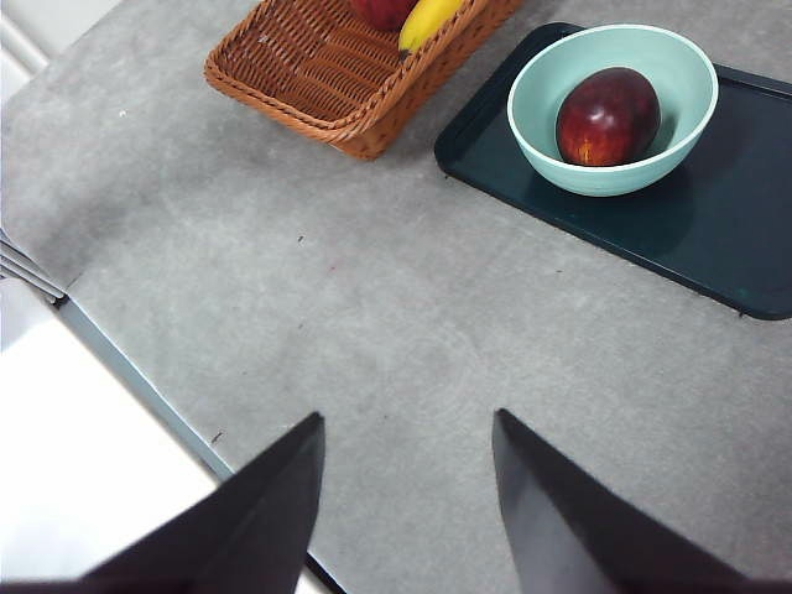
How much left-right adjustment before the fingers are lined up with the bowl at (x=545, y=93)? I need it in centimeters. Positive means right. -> +9.6
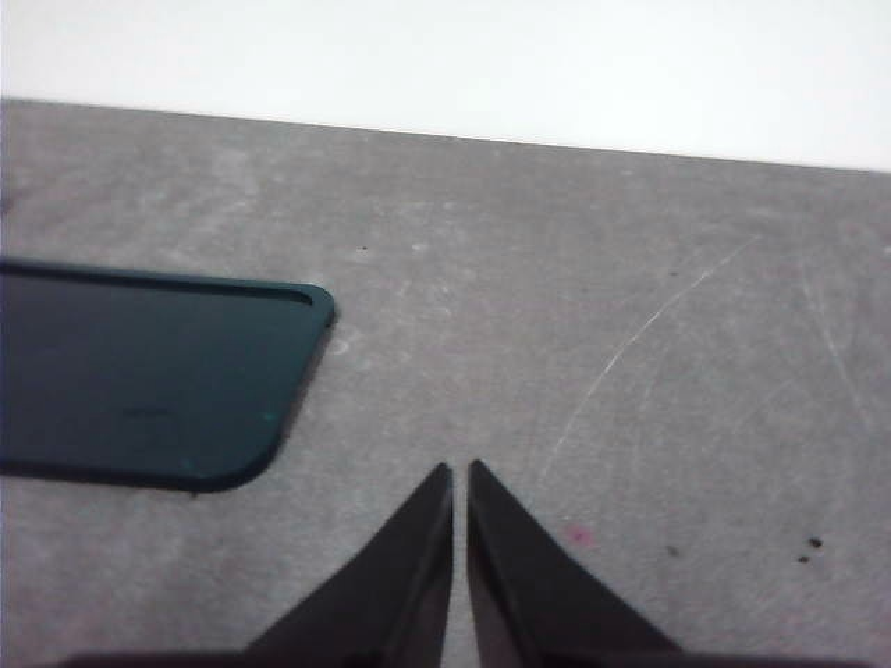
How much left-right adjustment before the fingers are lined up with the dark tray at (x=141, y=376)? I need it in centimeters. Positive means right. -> -15.8
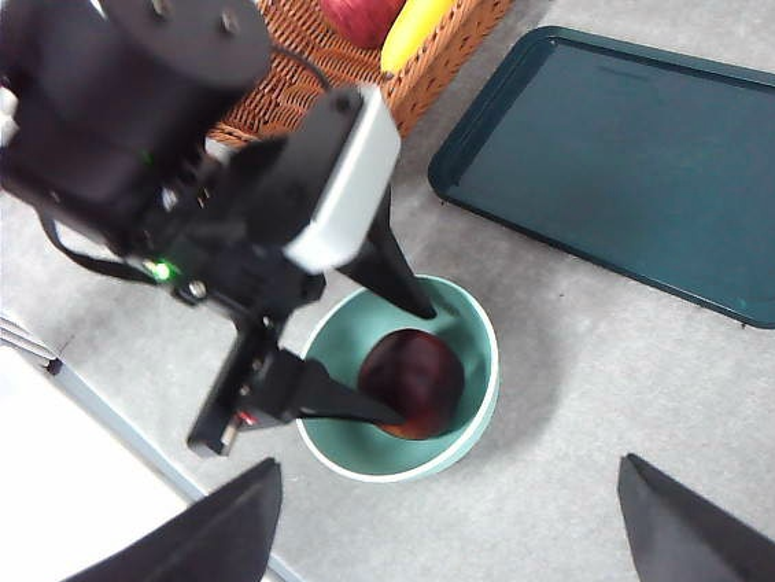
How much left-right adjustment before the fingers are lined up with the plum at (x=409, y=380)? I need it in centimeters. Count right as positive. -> -2.2
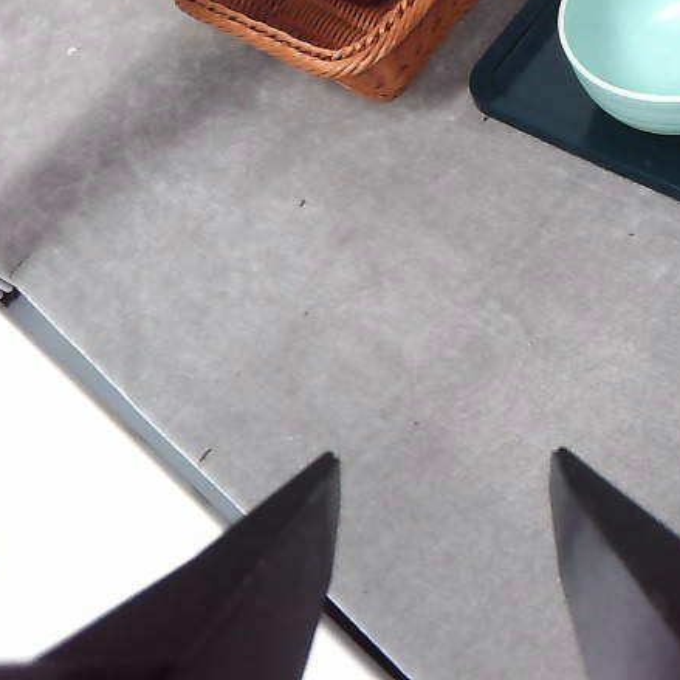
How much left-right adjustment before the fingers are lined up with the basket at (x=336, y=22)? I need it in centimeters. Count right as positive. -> -7.2
